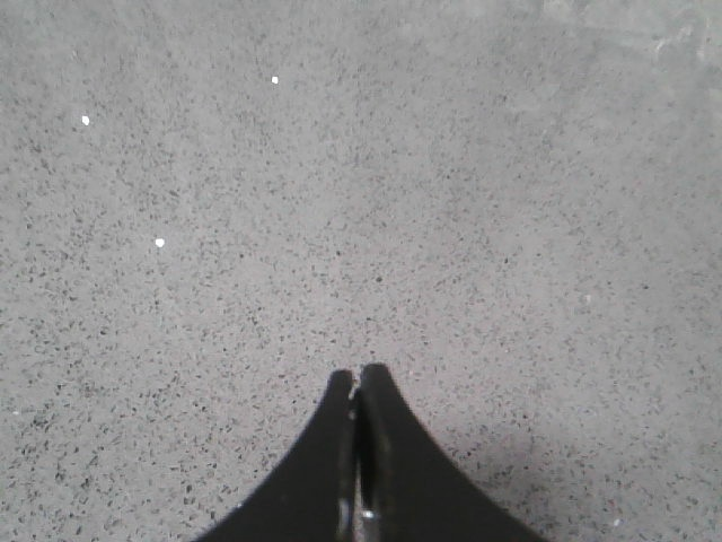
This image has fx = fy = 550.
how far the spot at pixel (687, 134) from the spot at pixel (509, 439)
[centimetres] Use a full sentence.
Measured point to point, the spot at pixel (687, 134) and the spot at pixel (509, 439) are 26.3 centimetres apart.
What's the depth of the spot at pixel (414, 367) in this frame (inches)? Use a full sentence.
The depth of the spot at pixel (414, 367) is 10.7 inches.
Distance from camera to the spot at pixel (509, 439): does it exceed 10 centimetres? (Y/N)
Y
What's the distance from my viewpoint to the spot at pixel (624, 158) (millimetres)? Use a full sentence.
The spot at pixel (624, 158) lies at roughly 366 millimetres from the camera.
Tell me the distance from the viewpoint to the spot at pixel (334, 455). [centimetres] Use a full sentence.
The spot at pixel (334, 455) has a depth from the camera of 8.0 centimetres.
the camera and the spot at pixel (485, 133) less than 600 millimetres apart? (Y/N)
Y
